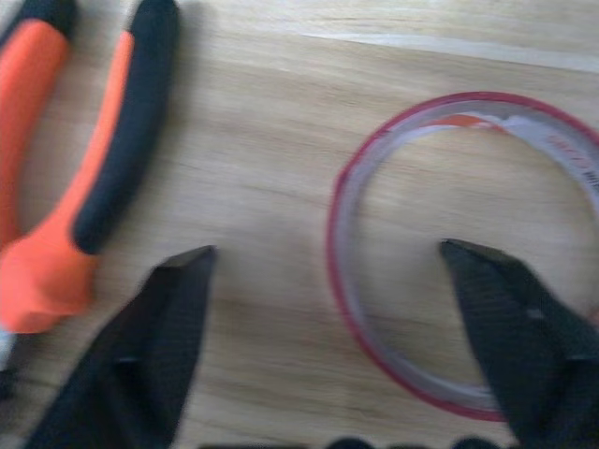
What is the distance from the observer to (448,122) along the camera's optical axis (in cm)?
11.4

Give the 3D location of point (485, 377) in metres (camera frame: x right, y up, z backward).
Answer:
(0.041, -0.033, -0.080)

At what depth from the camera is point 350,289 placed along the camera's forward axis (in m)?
0.107

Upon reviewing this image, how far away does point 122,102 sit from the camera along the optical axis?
0.101 m

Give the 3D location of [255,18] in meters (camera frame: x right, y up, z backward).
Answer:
(-0.013, 0.068, -0.121)

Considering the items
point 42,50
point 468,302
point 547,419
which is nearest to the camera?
point 547,419

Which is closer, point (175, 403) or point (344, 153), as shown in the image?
point (175, 403)

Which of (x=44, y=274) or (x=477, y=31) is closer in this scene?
(x=44, y=274)

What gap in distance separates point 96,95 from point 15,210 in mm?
42

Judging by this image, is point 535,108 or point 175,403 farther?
point 535,108

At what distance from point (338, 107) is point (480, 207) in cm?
5.3

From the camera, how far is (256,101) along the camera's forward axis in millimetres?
117

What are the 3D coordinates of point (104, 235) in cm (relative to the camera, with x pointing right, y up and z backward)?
(-5.2, -0.3, -10.1)

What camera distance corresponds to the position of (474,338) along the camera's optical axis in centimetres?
8.5

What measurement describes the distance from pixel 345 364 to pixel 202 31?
0.113m

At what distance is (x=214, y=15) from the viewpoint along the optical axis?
4.76 inches

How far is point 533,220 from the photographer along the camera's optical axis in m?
0.110

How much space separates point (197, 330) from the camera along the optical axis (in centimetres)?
8.7

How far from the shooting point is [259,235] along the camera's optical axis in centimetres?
11.1

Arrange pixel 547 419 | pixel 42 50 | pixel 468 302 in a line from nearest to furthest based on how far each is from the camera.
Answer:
pixel 547 419
pixel 468 302
pixel 42 50

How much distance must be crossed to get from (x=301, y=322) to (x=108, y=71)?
0.099m

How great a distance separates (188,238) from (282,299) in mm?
33

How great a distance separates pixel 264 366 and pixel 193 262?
0.130ft
